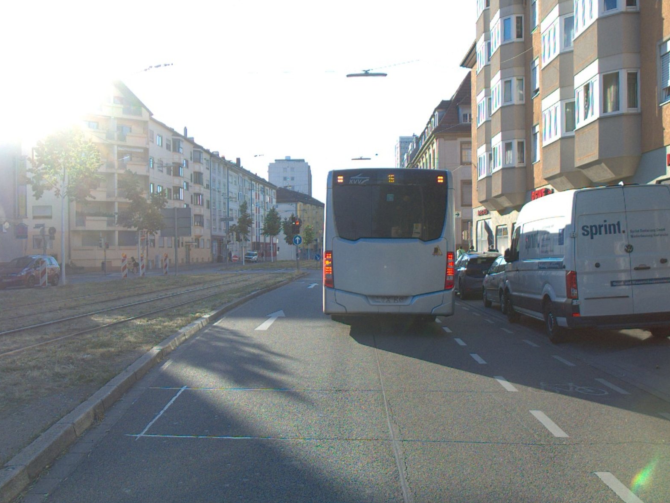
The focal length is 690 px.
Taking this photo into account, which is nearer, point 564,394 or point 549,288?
point 564,394

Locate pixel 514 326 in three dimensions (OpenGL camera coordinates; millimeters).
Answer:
(3909, -1557, -15115)

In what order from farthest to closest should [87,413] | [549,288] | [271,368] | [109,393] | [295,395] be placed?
1. [549,288]
2. [271,368]
3. [295,395]
4. [109,393]
5. [87,413]

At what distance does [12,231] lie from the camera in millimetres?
45118

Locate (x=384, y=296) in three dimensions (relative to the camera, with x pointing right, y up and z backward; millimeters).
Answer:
(919, -807, -12975)

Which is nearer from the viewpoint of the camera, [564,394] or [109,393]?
[109,393]

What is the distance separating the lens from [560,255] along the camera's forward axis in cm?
1180

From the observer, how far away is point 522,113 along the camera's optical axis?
32.3 metres

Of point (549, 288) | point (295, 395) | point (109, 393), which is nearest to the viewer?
point (109, 393)

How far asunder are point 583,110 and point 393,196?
11523 mm

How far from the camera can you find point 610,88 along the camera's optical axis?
20.8 m

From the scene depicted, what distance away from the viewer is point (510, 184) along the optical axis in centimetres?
3255

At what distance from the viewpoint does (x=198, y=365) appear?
375 inches

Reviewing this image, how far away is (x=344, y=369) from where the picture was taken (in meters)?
9.30

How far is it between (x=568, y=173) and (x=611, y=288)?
530 inches

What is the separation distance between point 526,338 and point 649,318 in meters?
2.45

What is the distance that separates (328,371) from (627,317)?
5055 millimetres

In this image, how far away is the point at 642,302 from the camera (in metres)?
11.1

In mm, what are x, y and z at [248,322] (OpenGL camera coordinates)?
(-1964, -1529, -15603)

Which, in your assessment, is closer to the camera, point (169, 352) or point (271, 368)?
point (271, 368)

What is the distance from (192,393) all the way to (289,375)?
1.59m

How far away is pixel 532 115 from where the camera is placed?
1226 inches

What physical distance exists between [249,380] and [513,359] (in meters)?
4.16
